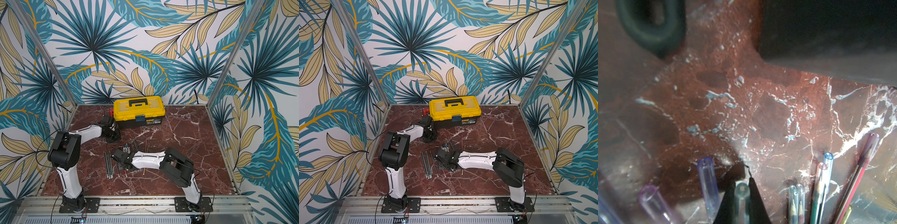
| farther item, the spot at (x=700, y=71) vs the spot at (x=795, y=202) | the spot at (x=795, y=202) |
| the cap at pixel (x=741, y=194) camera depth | 83 mm |
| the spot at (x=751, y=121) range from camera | 91 mm |
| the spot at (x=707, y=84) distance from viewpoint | 72 mm |
